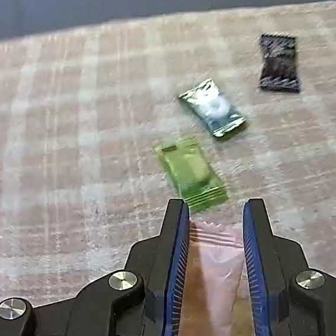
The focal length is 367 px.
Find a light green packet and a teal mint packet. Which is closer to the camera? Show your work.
Light green packet: pixel (191, 169), depth ≈ 19.8 cm
Teal mint packet: pixel (212, 108), depth ≈ 22.7 cm
Compare the depths: 19.8 < 22.7
Answer: light green packet
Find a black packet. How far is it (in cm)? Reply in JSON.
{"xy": [278, 72], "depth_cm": 25.1}
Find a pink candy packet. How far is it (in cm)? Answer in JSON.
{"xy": [214, 285], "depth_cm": 11.1}
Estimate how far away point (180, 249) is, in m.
0.095
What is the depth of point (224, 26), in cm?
30.2
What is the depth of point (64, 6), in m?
0.682
